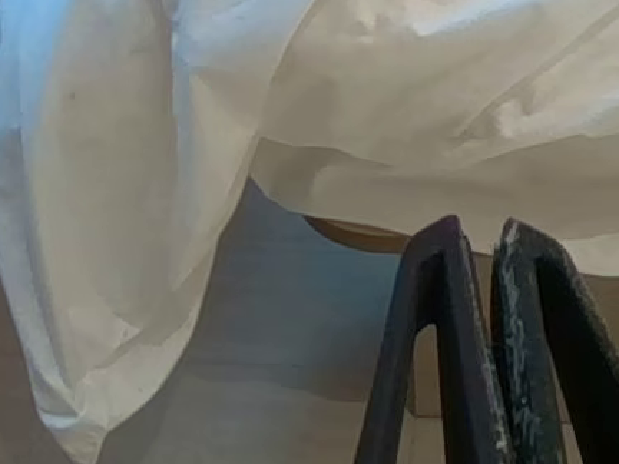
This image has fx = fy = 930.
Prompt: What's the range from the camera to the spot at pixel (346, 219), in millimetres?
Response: Roughly 672 millimetres.

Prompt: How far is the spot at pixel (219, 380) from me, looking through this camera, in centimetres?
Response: Roughly 97.9 centimetres.

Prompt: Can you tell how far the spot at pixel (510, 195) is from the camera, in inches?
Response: Roughly 23.5 inches.

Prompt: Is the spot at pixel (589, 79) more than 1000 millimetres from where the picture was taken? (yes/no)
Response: No.

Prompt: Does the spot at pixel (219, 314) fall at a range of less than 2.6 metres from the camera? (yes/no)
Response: Yes.

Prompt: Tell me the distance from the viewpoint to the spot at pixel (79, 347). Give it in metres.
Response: Roughly 0.643 metres.

